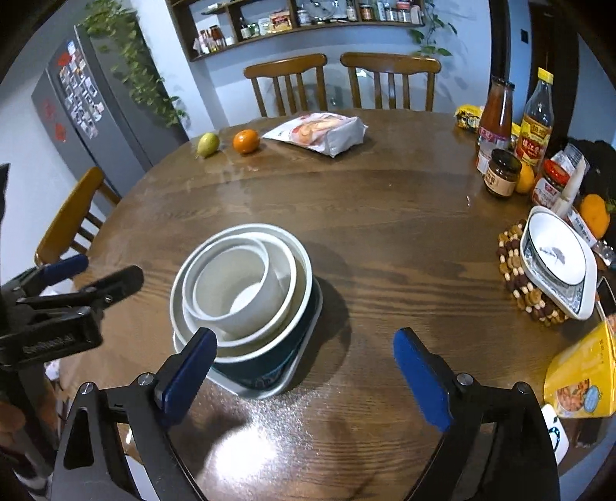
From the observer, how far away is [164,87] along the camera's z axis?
3.206ft

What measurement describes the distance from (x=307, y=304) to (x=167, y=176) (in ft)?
1.934

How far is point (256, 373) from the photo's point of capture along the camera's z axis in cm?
18.4

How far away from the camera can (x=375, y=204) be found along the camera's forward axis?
0.325m

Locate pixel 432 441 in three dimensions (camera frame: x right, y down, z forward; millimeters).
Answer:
(116, 163, 149)

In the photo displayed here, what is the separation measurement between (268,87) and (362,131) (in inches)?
45.38

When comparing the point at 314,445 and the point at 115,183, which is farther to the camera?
the point at 115,183

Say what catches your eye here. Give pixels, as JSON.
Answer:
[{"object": "lone patterned dish", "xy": [558, 266]}]

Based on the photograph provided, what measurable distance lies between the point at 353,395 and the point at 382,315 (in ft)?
0.285

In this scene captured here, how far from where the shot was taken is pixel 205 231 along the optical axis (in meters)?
0.361

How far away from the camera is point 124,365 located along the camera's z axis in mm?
243

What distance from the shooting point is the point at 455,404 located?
5.7 centimetres

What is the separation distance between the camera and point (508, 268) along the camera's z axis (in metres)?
0.217

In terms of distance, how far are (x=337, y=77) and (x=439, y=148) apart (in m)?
1.088

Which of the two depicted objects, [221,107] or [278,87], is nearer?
[278,87]

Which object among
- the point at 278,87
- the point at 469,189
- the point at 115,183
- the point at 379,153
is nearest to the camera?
the point at 469,189

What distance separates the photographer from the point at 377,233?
0.296 metres

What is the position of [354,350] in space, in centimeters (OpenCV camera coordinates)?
(4.7, 8.5, 21.9)
